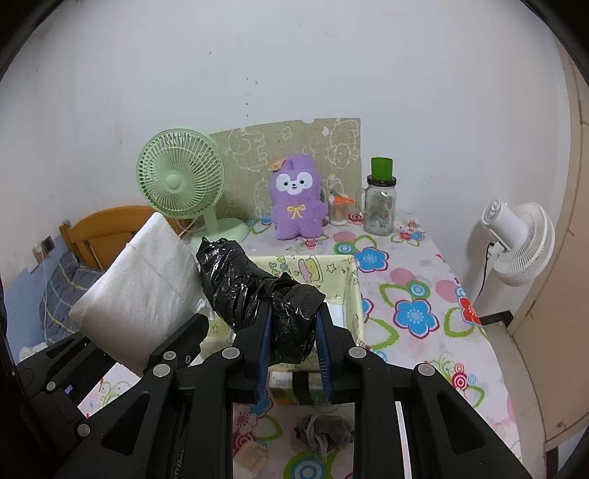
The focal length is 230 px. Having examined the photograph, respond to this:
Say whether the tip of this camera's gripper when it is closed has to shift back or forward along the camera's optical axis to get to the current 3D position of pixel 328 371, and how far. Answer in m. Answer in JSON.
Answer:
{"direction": "back", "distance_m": 0.056}

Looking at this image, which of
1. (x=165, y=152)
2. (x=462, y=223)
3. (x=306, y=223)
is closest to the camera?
(x=165, y=152)

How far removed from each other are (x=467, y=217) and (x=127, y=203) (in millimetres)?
1256

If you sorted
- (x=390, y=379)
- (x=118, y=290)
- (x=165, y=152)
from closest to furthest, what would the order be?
(x=390, y=379), (x=118, y=290), (x=165, y=152)

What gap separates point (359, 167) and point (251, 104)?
0.345m

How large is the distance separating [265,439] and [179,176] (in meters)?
0.471

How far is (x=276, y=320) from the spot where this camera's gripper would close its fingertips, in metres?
0.022

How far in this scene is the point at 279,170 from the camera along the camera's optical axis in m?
0.562

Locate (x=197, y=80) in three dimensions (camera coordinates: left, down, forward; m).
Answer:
(0.273, -0.489, 0.467)

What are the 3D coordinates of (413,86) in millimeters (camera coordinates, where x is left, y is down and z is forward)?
(-328, -454, 428)

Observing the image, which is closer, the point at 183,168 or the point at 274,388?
the point at 274,388

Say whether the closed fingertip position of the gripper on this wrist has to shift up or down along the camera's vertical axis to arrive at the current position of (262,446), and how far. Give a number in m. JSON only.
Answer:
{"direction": "down", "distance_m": 0.180}

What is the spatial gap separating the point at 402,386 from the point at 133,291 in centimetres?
12.8

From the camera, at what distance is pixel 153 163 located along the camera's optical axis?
39.3 centimetres

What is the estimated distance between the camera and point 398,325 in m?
0.313

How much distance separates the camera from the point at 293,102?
1.654ft

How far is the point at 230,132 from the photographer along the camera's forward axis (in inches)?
22.06

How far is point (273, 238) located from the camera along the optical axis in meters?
0.582

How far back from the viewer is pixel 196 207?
47.1 cm

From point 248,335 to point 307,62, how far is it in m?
0.631

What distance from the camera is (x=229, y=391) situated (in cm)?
6.5

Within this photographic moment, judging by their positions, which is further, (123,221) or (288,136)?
(123,221)

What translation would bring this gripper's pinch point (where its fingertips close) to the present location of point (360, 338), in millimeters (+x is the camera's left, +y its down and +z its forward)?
(-64, 46, 72)

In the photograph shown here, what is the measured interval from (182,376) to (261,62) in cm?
66.2

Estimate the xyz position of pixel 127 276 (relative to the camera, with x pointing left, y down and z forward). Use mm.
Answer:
(85, 12, 94)

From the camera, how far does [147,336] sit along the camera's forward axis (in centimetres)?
9.6

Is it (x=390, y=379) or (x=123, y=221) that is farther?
(x=123, y=221)
